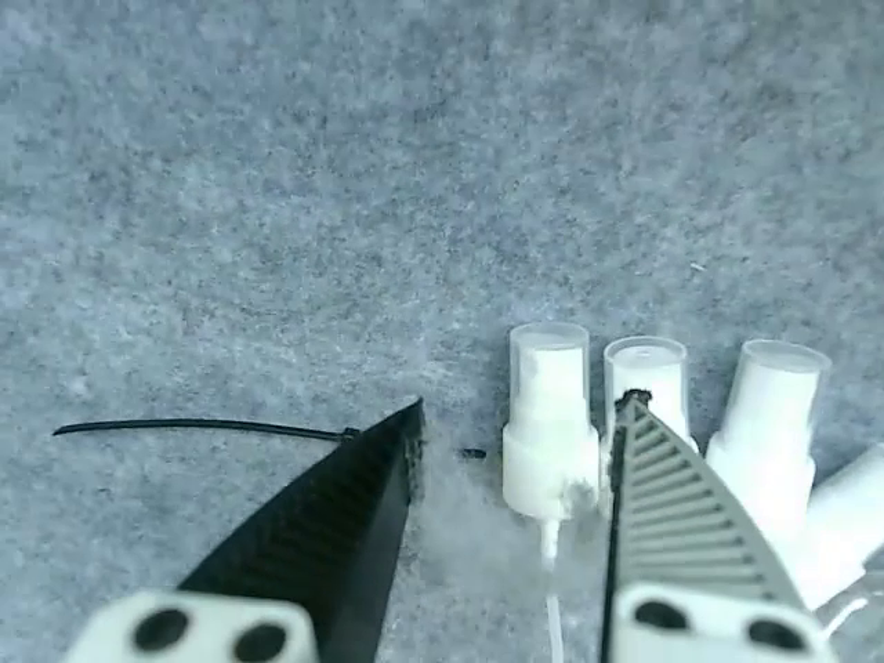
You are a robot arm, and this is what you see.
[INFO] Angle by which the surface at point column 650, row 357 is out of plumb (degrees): 5
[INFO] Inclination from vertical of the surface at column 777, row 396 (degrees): 54
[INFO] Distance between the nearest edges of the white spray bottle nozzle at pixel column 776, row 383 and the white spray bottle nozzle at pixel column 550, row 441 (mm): 28
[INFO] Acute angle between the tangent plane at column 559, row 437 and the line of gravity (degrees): 72
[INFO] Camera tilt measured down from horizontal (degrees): 68
